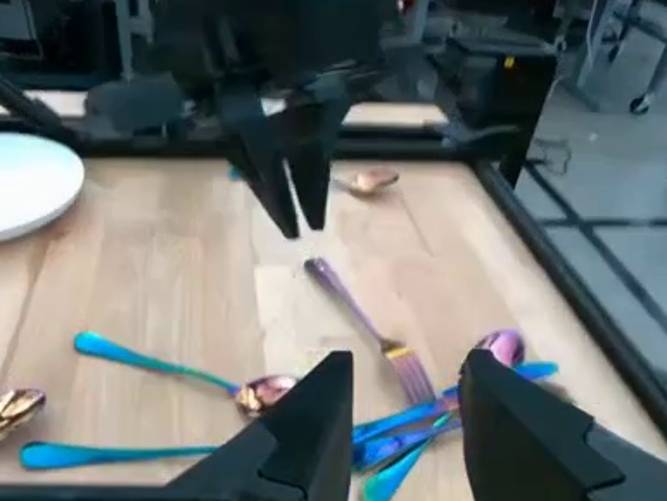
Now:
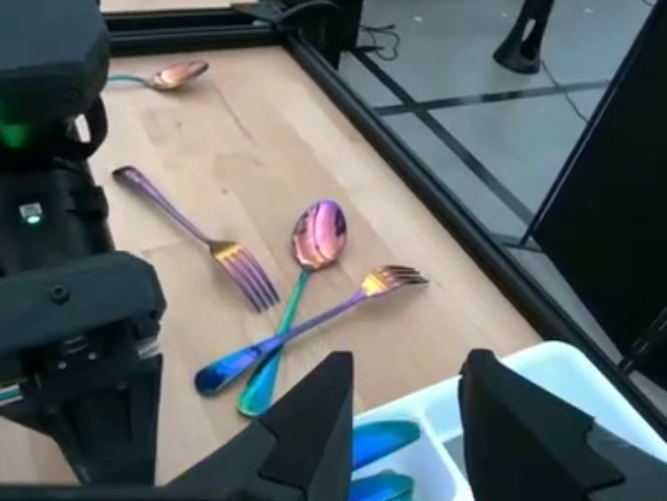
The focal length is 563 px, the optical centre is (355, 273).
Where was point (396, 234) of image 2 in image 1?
[558, 360]
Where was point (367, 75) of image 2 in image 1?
[533, 187]
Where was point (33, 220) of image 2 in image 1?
moved
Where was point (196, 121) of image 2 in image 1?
[381, 227]
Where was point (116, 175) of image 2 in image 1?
[308, 264]
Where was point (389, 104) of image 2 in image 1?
[553, 217]
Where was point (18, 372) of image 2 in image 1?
hidden
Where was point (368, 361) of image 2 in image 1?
hidden
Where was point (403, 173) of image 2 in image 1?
[572, 302]
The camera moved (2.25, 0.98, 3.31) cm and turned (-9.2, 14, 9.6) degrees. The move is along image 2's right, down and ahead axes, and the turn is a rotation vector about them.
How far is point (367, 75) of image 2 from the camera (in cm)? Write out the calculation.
Match in image 1: (533, 187)
Lens distortion: small
With the camera's turn undone = (533, 187) rotated by (9.2, -14, -9.6) degrees = (370, 80)
Parallax in y = 80 - 75 = 5 px, too small to triangulate
Estimated depth: about 250.4 cm
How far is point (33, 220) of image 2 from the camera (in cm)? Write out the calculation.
Match in image 1: it moved, so can't triangulate
Estimated depth: about 20.3 cm
